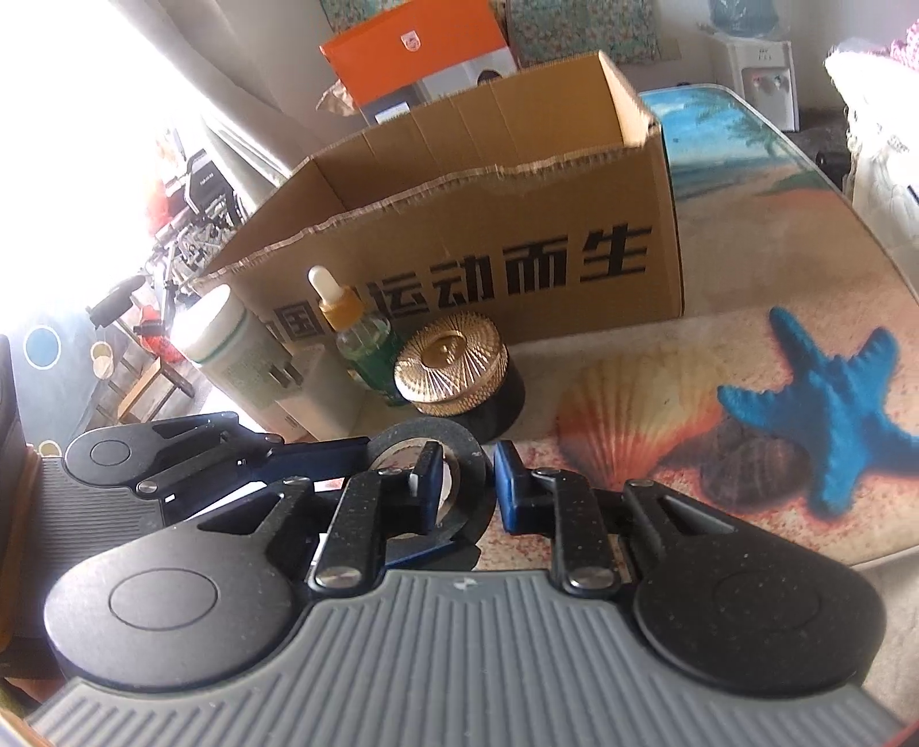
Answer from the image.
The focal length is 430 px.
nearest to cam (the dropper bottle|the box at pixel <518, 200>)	the box
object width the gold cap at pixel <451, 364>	0.056 m
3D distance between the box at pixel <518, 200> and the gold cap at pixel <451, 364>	0.083 m
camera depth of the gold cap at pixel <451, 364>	0.207 m
